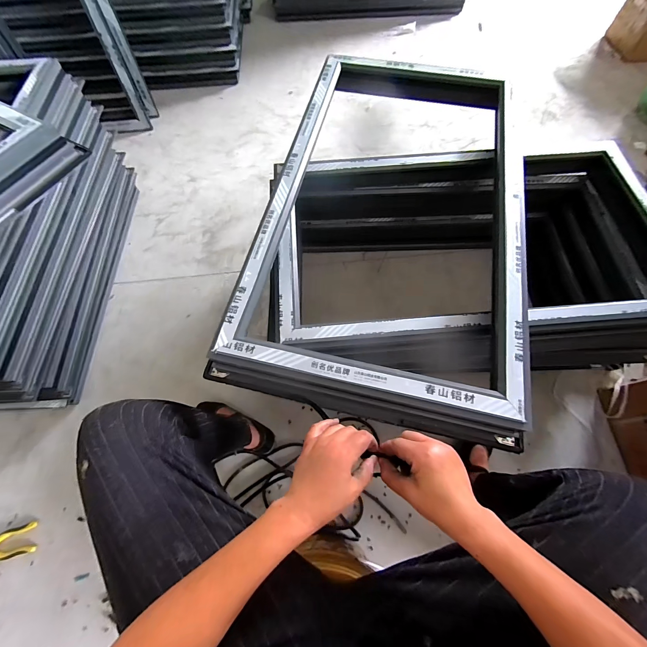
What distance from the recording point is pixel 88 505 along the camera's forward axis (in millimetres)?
385

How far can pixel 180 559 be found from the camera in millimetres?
361

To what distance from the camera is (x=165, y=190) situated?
4.269 ft

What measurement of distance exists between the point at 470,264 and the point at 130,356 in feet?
3.821

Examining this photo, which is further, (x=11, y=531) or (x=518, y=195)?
(x=11, y=531)

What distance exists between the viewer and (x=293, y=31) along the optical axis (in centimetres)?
176.5

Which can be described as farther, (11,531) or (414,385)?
(11,531)

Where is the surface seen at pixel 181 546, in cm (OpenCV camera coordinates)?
(-17.3, 27.0, 36.8)

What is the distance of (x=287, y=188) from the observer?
625mm

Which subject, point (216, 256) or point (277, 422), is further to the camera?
point (216, 256)

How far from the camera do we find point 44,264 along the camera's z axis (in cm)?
80.9

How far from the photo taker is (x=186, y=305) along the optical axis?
106.8 centimetres

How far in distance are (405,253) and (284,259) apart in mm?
611

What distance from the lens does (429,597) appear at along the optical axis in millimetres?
362

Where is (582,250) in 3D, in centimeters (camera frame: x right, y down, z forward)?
(71.8, -20.3, 84.4)

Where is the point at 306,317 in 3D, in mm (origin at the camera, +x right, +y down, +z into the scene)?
(-59, -22, 1074)

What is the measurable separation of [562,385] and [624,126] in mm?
1241

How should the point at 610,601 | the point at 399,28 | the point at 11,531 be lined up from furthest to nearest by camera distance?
1. the point at 399,28
2. the point at 11,531
3. the point at 610,601

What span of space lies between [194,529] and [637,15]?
259.7 centimetres

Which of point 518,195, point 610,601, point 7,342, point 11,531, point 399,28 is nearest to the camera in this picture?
point 610,601

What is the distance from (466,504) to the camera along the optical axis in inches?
12.99

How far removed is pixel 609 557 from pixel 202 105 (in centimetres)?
200.6

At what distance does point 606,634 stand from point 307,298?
942 millimetres
